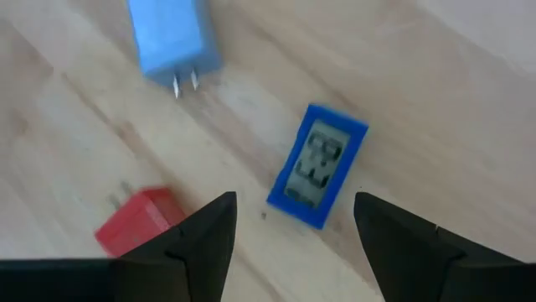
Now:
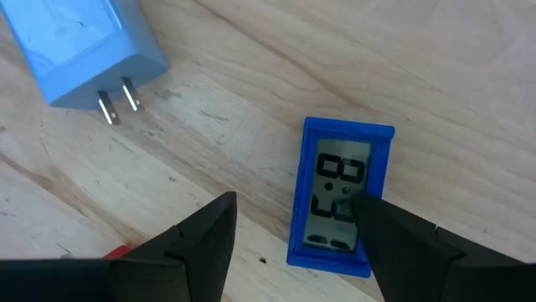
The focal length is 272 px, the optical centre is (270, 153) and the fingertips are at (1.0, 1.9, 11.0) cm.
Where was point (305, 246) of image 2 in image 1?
[283, 195]
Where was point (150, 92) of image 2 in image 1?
[207, 80]
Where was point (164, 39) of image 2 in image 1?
[224, 46]
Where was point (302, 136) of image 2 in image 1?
[303, 118]
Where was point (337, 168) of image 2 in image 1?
[321, 146]
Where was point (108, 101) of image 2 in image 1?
[179, 80]
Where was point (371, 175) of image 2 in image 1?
[344, 157]
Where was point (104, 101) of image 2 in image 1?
[177, 79]
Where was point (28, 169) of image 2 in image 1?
[111, 121]
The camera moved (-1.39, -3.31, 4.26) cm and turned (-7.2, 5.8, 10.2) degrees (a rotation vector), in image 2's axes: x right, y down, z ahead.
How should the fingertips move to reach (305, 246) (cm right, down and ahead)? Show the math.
In image 1: (283, 195)
Lens distortion: small
Without the rotation = (283, 195) rotated by (7.2, -5.8, -10.2) degrees = (260, 160)
Parallax in y = 160 - 246 = -86 px
Pixels from centre = 160 - 153 = 7 px
Depth = (focal length * move down - pixels from centre * move ahead) / parallax = (272 * (-3.31) - 7 * 4.26) / (-86) = (-900.32 - 29.82) / (-86) = -930.14 / (-86) = 10.8 cm
Right of the camera = (x - centre x) * depth / focal length = (305 - 270) * 10.8 / 272 = 1.4 cm
Down from the camera = (y - centre y) * depth / focal length = (246 - 153) * 10.8 / 272 = 3.7 cm
From the fingertips = (right, down, depth) - fingertips = (1.4, 3.7, 10.8) - (1.0, 1.9, 11.0) = (0.4, 1.8, -0.2) cm
Between the fingers? maybe
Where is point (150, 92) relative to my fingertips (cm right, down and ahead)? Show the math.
In image 1: (207, 80)
Lens distortion: small
Without the rotation = (207, 80) rotated by (7.2, -5.8, -10.2) degrees = (158, 55)
Parallax in y = 55 - 92 = -37 px
Pixels from centre = 55 - 153 = -98 px
Depth = (focal length * move down - pixels from centre * move ahead) / parallax = (272 * (-3.31) - (-98) * 4.26) / (-37) = (-900.32 - (-417.48)) / (-37) = -482.84 / (-37) = 13.0 cm
Right of the camera = (x - centre x) * depth / focal length = (150 - 270) * 13.0 / 272 = -5.7 cm
Down from the camera = (y - centre y) * depth / focal length = (92 - 153) * 13.0 / 272 = -2.9 cm
From the fingertips = (right, down, depth) - fingertips = (-5.7, -2.9, 13.0) - (1.0, 1.9, 11.0) = (-6.7, -4.8, 2.0) cm
Between the fingers? no
